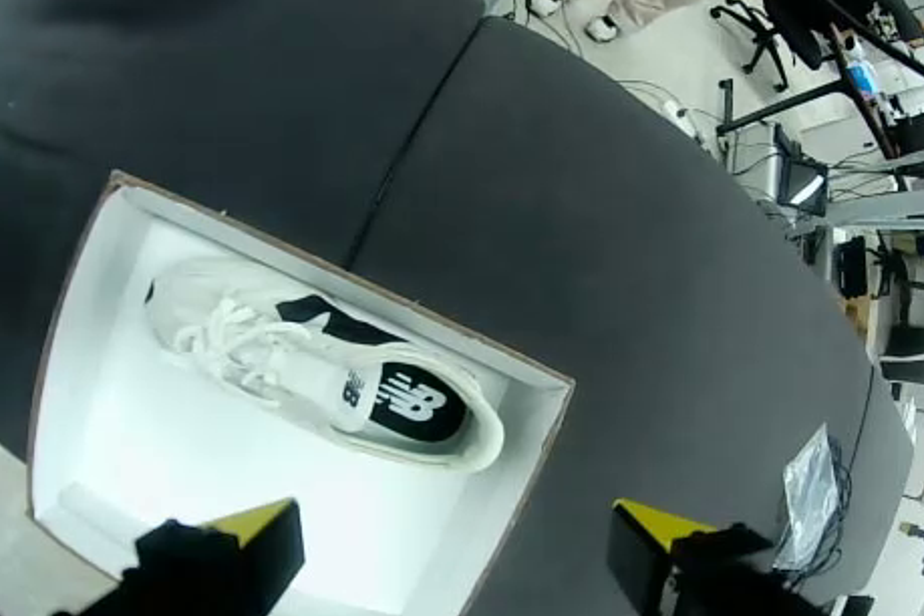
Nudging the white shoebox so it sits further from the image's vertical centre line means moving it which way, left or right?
Left.

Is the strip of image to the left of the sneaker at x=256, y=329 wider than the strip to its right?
No.

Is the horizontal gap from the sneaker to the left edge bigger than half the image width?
No.

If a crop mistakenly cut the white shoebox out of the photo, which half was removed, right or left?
Left.

